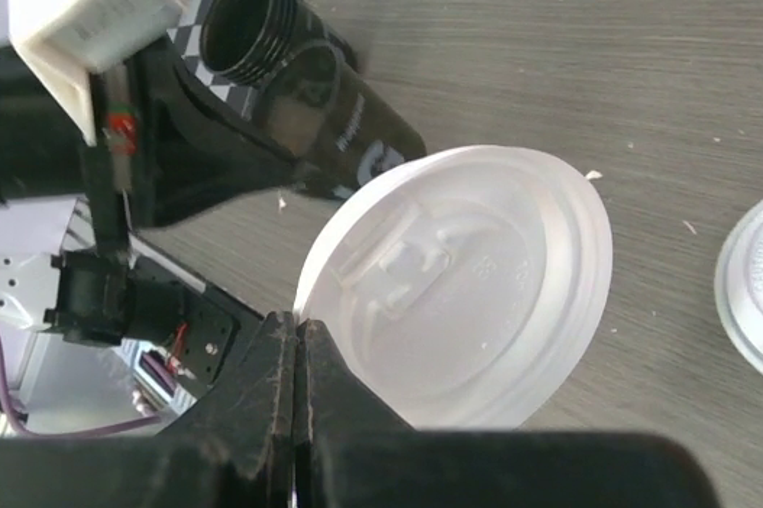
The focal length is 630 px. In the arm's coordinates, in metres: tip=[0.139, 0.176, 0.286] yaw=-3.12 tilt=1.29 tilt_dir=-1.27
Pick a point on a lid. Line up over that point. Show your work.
Lid: at (455, 275)
Going straight down, the gripper lands at: (648, 396)
Error right in the picture ~ 0.022 m (measured in the arm's xy plane; from this camera angle, the point appears left of the landing spot)
Error up in the picture ~ 0.017 m
Picture right, in the arm's axes = (cos(yaw), sin(yaw)) = (cos(-3.12), sin(-3.12)) = (-1.000, -0.022)
Picture up, in the arm's axes = (-sin(yaw), cos(yaw)) = (0.022, -1.000)
Move = error right * picture right + error up * picture up = 0.022 * (-1.000, -0.022) + 0.017 * (0.022, -1.000) = (-0.022, -0.017) m
Target = tip + move = (0.139, 0.176) + (-0.022, -0.017) = (0.117, 0.159) m
Distance to move = sqrt((-0.022)**2 + (-0.017)**2) = 0.028 m
Already lined up (within 0.02 m)? 0.028 >= 0.02, so no
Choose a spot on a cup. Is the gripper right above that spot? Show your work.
Cup: at (259, 28)
Going straight down, the gripper lands at: (648, 396)
Error right in the picture ~ -0.216 m
Error up in the picture ~ 0.293 m
Picture right, in the arm's axes = (cos(yaw), sin(yaw)) = (cos(-3.12), sin(-3.12)) = (-1.000, -0.022)
Picture up, in the arm's axes = (-sin(yaw), cos(yaw)) = (0.022, -1.000)
Move = error right * picture right + error up * picture up = -0.216 * (-1.000, -0.022) + 0.293 * (0.022, -1.000) = (0.222, -0.288) m
Target = tip + move = (0.139, 0.176) + (0.222, -0.288) = (0.361, -0.112) m
Distance to move = sqrt(0.222**2 + (-0.288)**2) = 0.364 m
Lined up (within 0.02 m)? 0.364 >= 0.02, so no
